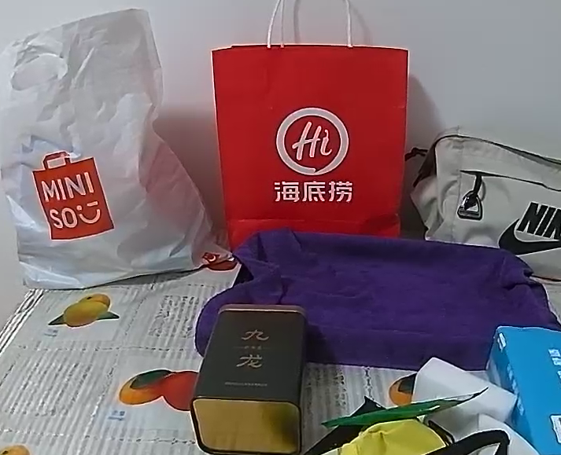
(1) How far is the spot at pixel <296, 203> from me, looking through this camera? Measure in cm.
Solution: 61.8
(2) The spot at pixel <544, 327> — depth? Measure in cm.
Solution: 43.0
(3) The spot at pixel <311, 291> — depth? Measure in cm.
Solution: 55.5
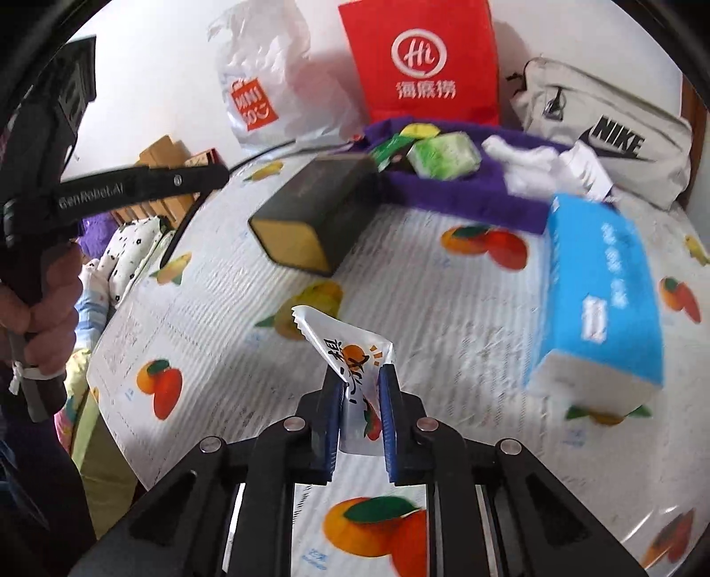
(4) How far is the spot at pixel <511, 277> from me, looking through this camera? Measure in cm.
Solution: 20.3
(5) The spot at pixel <312, 424> — depth? Measure in cm.
Solution: 7.9
(6) The spot at pixel <366, 209> — depth? Measure in cm.
Solution: 25.8
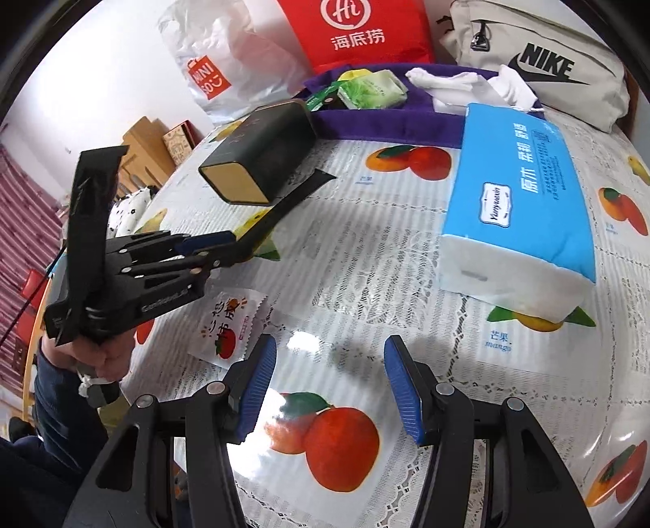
(7) How far is the spot at pixel <475, 219> from me, looking through this camera? Measure in cm.
Solution: 10.0
(8) The spot at pixel <291, 344> — depth? Measure in cm.
Solution: 16.0
(9) The spot at pixel <148, 124> — depth? Measure in cm.
Solution: 63.2
